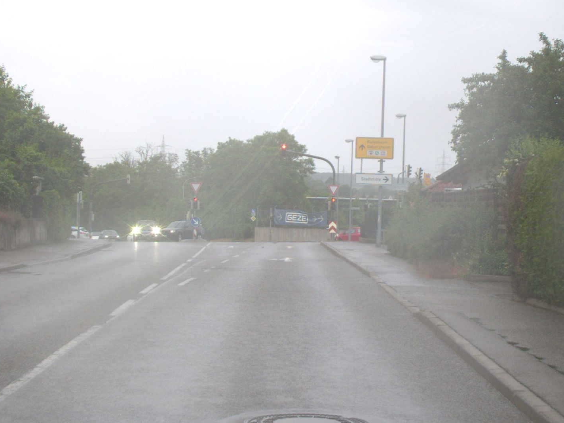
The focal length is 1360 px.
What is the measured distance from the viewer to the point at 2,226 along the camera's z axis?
1578 inches

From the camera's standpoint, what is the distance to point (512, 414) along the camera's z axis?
9.66 metres

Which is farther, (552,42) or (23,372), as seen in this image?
(552,42)

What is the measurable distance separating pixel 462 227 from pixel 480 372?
16.5m

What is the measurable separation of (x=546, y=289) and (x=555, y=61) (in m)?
9.46

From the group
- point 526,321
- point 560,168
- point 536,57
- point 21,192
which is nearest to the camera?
point 526,321

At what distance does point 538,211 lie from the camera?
18.2m

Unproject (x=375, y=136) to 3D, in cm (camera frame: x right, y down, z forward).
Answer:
(390, -311, 5663)

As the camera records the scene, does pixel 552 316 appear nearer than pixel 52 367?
No

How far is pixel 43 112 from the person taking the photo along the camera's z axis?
75.8m

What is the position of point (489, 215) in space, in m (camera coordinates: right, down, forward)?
(4.47, 0.08, 29.13)

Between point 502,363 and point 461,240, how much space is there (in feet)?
53.4

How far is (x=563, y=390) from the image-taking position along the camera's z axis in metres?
9.94

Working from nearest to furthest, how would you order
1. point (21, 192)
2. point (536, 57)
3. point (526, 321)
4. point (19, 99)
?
point (526, 321), point (536, 57), point (21, 192), point (19, 99)

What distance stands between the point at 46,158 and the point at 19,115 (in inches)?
399

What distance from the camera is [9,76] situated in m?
77.7

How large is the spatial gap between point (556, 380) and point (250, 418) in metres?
2.63

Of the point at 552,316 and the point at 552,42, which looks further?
the point at 552,42

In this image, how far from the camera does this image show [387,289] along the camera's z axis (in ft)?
77.1

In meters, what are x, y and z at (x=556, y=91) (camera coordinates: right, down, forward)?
(5.10, -2.20, 25.13)

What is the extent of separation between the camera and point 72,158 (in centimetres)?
5535

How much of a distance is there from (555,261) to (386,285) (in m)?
7.77

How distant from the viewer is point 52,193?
50194mm
